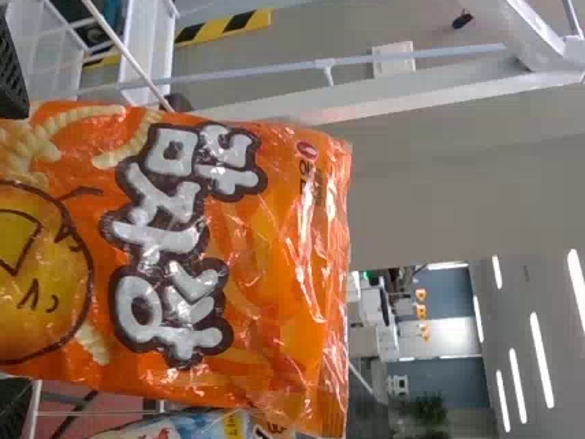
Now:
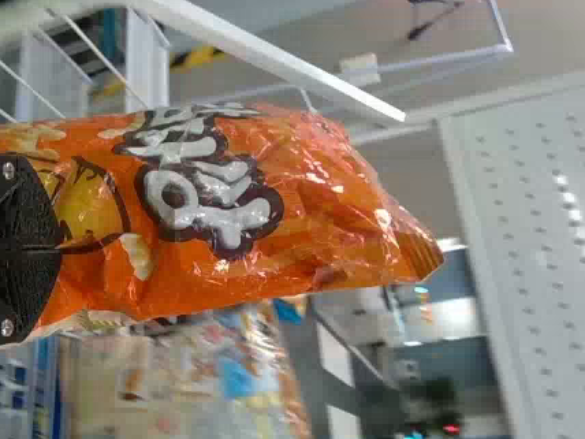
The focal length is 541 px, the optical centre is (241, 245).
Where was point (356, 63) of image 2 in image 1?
[389, 49]
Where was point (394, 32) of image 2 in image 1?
[436, 20]
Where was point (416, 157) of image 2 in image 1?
[451, 163]
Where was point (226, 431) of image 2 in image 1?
out of view
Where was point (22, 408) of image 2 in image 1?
out of view
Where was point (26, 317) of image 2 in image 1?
on the gripper
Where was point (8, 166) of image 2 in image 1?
moved
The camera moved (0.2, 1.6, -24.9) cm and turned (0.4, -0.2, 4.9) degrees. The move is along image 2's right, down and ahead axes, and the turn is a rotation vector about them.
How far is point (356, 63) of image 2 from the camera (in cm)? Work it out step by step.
Same point in image 1: (389, 49)
Lens distortion: small
Corrected for the turn = (389, 49) rotated by (-0.4, 0.2, -4.9) degrees = (374, 41)
Shift in y = 41 - 63 = -22 px
Pixels from centre = 41 - 245 = -204 px
Depth = (focal length * move down - pixels from centre * move ahead) / shift = (541 * 1.6 - (-204) * (-24.9)) / (-22) = (865.6 - 5079.6) / (-22) = -4214 / (-22) = 191.5 cm
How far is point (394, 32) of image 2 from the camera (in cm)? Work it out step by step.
Same point in image 1: (436, 20)
Lens distortion: small
Corrected for the turn = (436, 20) rotated by (-0.4, 0.2, -4.9) degrees = (418, 8)
Shift in x = 418 - 394 = 24 px
Pixels from centre = 418 - 241 = 177 px
Depth = (focal length * move right - pixels from centre * move ahead) / shift = (541 * 0.2 - 177 * (-24.9)) / 24 = (108.2 - (-4407.3)) / 24 = 4515.5 / 24 = 188.1 cm
